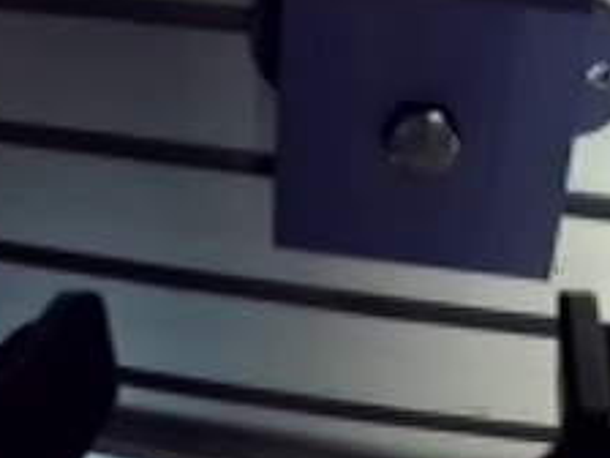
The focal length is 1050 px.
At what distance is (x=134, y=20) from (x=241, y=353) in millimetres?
131

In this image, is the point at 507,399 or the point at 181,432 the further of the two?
the point at 181,432

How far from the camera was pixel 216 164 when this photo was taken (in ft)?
1.171

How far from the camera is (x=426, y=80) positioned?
0.816ft

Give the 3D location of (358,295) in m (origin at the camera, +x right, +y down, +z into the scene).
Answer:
(0.019, 0.024, 0.375)

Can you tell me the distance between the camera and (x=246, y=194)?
1.170ft

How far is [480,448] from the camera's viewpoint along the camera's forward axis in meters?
0.396

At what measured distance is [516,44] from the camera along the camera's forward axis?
24.0 cm

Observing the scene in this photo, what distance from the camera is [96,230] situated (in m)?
0.376

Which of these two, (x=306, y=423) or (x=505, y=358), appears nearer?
(x=505, y=358)

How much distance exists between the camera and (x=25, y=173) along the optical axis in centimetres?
37.1

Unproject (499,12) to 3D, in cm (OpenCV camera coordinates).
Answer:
(4.5, -5.1, 23.8)

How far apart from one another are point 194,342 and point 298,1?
0.591 ft

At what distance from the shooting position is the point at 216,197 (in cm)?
36.0

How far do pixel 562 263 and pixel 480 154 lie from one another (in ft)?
0.344

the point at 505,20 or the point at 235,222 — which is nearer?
the point at 505,20

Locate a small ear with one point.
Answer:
[597,74]

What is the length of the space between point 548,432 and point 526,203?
0.533 feet
